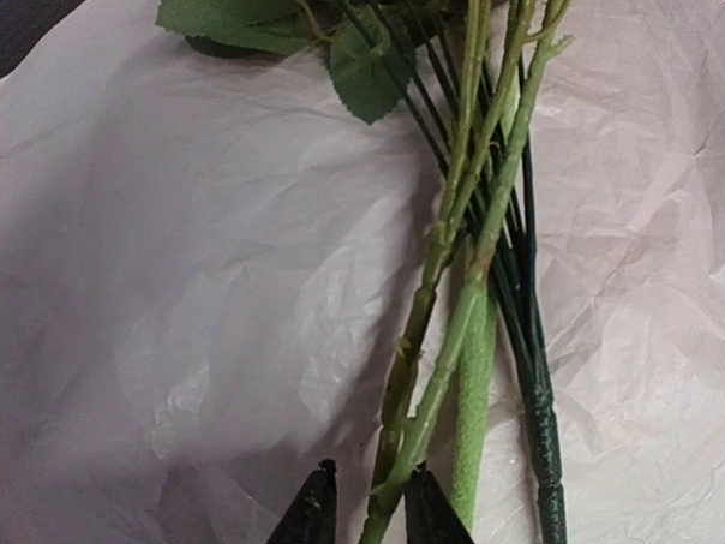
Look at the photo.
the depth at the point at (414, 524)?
0.075 meters or so.
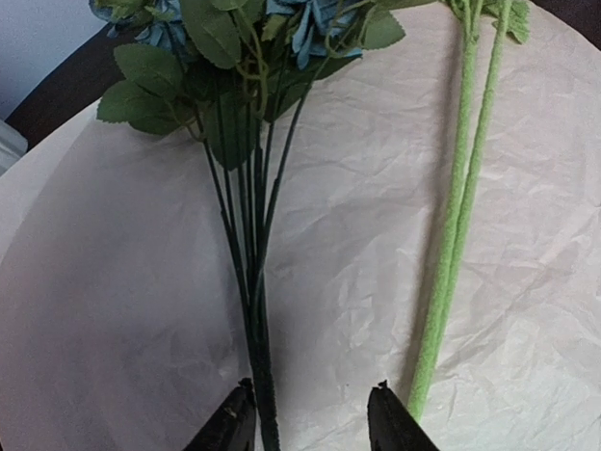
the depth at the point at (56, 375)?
0.143 meters or so.
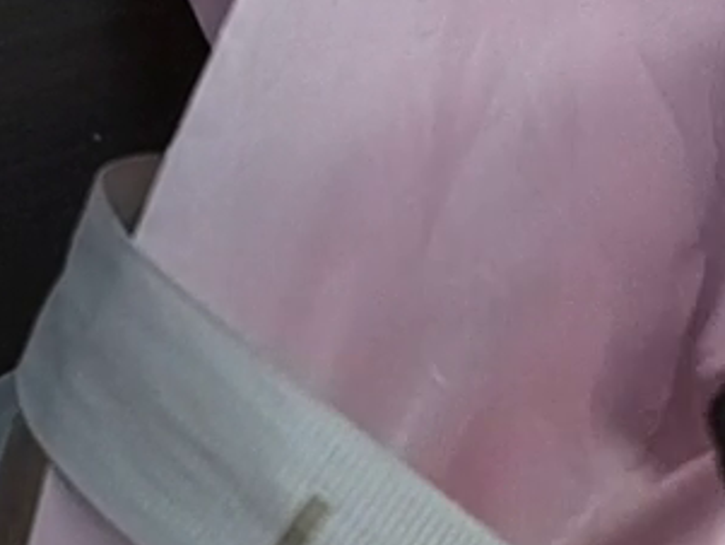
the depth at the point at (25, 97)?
0.171 meters or so.
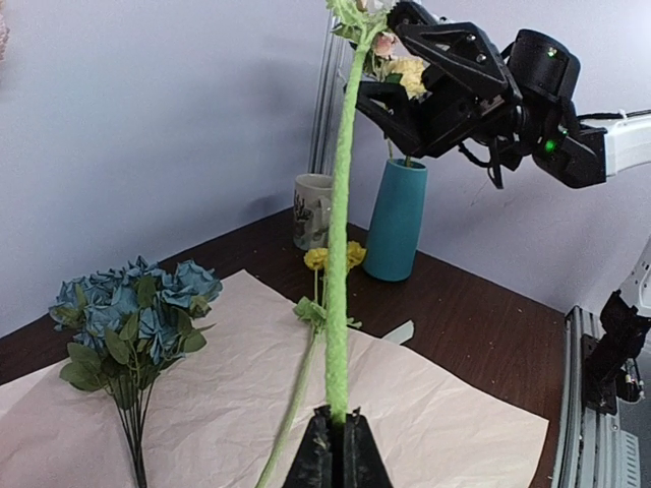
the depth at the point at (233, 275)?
0.573 meters or so.
